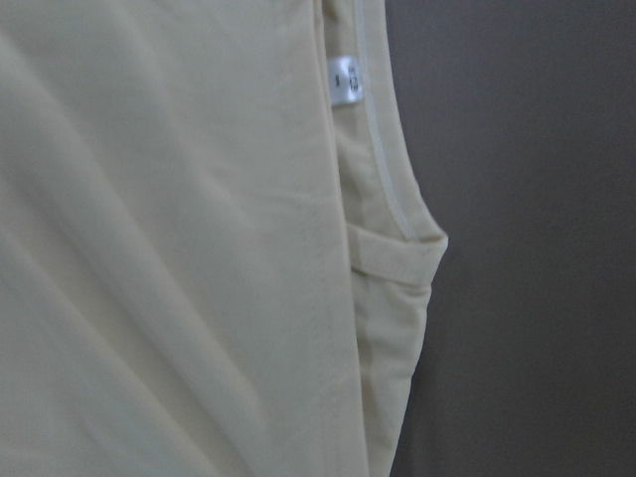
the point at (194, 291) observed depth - 19.9 cm
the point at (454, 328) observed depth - 21.0 cm
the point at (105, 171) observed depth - 20.3 cm
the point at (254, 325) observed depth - 20.0 cm
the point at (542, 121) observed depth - 22.4 cm
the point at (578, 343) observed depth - 21.2 cm
